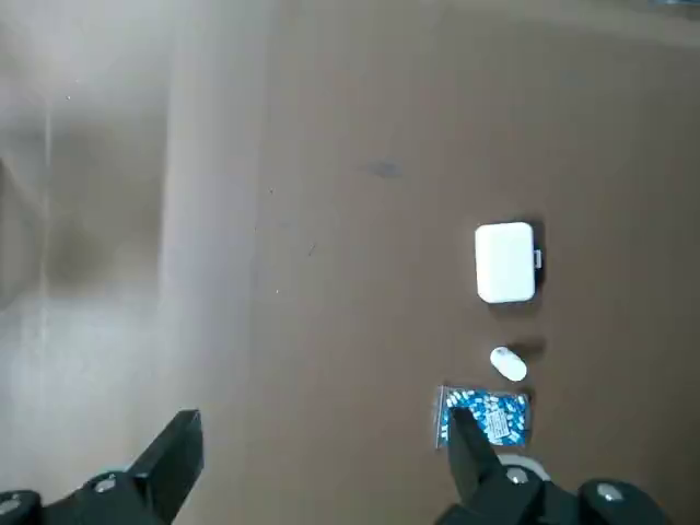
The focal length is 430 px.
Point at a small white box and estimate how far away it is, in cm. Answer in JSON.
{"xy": [506, 254], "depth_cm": 57.2}
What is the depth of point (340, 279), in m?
0.606
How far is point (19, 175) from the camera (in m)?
0.581
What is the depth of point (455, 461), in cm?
12.8
